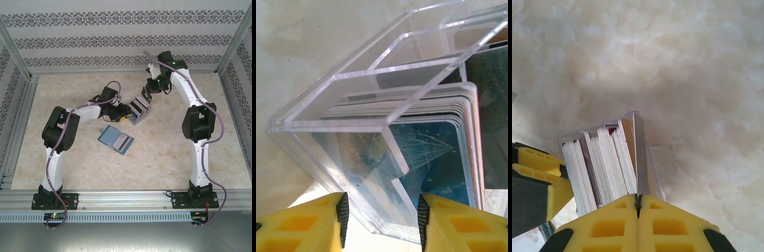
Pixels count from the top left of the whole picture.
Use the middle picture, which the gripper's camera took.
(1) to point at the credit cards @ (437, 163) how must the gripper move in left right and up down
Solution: 1.8 centimetres to the right, 3.0 centimetres up
